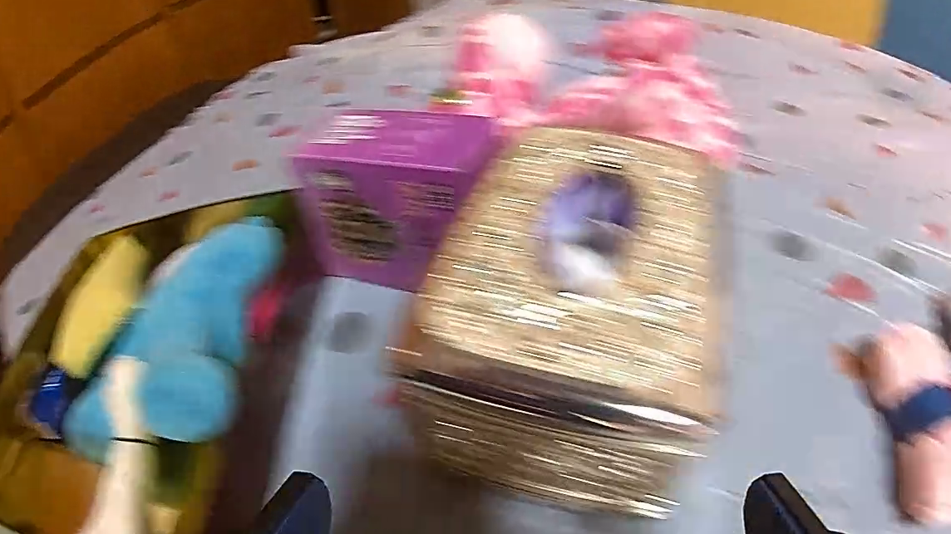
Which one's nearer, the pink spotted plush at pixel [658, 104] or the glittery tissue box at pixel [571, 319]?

glittery tissue box

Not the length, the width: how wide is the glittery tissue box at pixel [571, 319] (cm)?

11.3

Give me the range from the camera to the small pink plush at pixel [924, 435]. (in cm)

21.3

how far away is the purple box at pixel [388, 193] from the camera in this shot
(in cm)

25.9

